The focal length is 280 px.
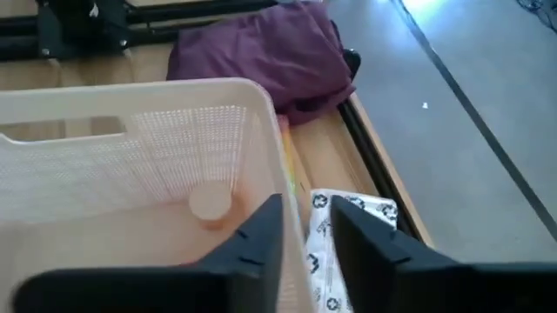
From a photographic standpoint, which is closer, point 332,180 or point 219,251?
point 219,251

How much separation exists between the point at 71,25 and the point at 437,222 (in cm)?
146.7

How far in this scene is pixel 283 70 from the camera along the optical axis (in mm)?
402

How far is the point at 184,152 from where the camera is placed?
274 millimetres

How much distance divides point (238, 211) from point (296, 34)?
27.5 cm

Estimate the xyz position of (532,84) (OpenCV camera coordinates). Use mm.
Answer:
(1664, -490, 1892)

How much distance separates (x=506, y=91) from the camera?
5.994 feet

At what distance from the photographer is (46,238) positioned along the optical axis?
31.1 centimetres

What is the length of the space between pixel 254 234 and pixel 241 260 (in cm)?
1.3

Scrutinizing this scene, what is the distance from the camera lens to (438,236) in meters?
1.295

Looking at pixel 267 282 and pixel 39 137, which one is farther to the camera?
pixel 39 137

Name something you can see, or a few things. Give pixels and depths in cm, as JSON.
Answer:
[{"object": "small tan-capped bottle", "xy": [211, 204], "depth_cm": 30.4}, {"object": "white printed packet", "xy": [320, 247], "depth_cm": 32.7}]

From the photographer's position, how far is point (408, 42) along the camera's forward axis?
192.4 cm

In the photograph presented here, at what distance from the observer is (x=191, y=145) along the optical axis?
0.268 m

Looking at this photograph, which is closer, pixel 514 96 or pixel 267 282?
pixel 267 282

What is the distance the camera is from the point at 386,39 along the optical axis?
6.258 feet

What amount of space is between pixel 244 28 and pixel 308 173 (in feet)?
0.817

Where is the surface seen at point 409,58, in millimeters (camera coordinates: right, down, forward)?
(813, -646, 1846)
